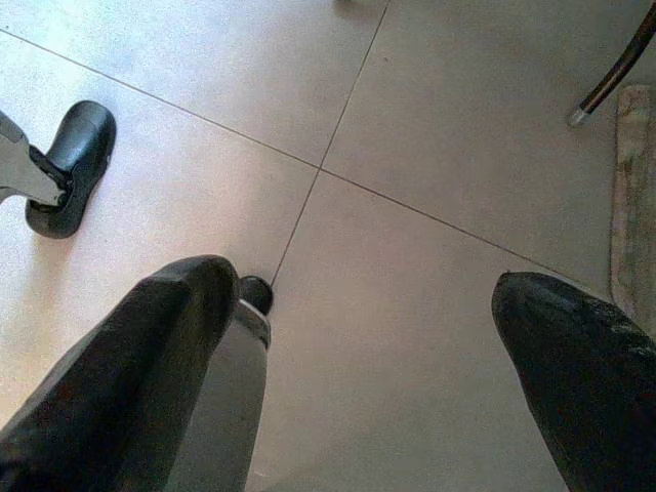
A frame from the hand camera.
The direct distance between the spot at pixel <166, 361> and the floor near <431, 123> works out to 57.9 cm.
In this image, the depth of the spot at pixel <616, 295> is roughly 64.4 cm.
The range from the camera to the floor near <431, 123> is 58.6 cm.
The 3D distance between the spot at pixel <329, 84> and the spot at pixel <616, 295> comes to 54.5 cm.
distance from the spot at pixel <349, 255> to the spot at pixel <364, 43> is roughly 29.7 cm
The vector from the spot at pixel <494, 202> to the spot at pixel <237, 130> has a length of 38.2 cm.
Between the spot at pixel <494, 202> and the spot at pixel <166, 361>, the one closer to the camera is the spot at pixel <166, 361>.
